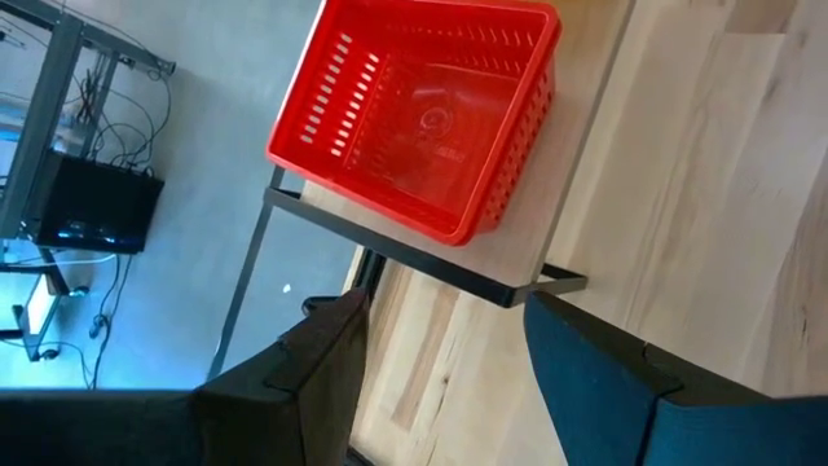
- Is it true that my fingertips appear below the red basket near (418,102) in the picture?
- yes
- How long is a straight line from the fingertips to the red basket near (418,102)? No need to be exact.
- 8 inches
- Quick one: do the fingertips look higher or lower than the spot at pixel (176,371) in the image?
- higher
